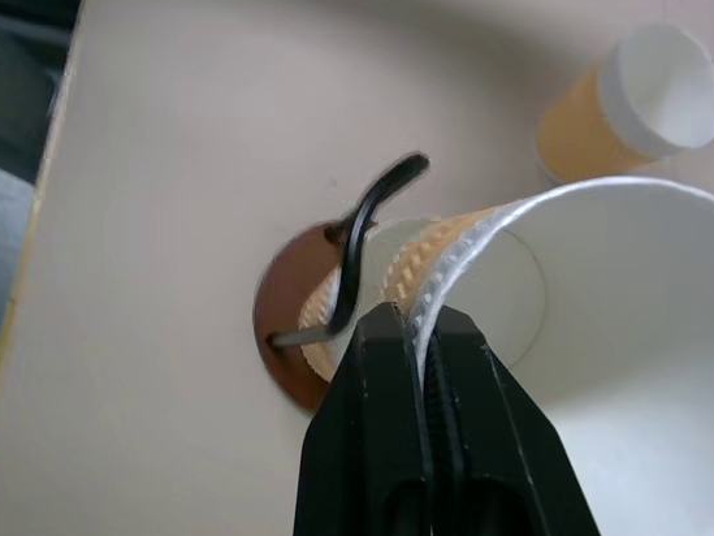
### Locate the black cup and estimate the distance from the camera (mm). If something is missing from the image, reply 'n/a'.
n/a

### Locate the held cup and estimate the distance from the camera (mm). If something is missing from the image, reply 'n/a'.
<618, 379>, 125 millimeters

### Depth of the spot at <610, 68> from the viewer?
286 millimeters

